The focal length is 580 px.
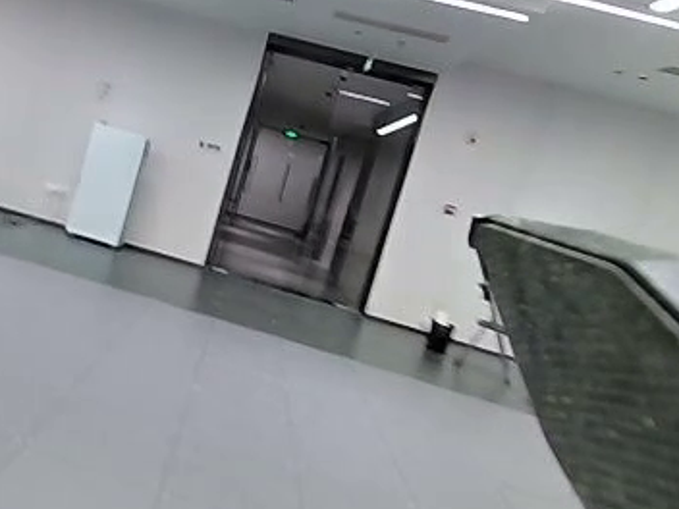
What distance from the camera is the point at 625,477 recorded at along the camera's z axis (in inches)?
2.88

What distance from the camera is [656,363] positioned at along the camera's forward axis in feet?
0.22

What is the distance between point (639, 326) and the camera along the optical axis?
6.9 cm

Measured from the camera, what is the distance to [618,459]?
0.07m

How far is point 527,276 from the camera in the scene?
0.292ft

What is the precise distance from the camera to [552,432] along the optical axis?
0.285 ft
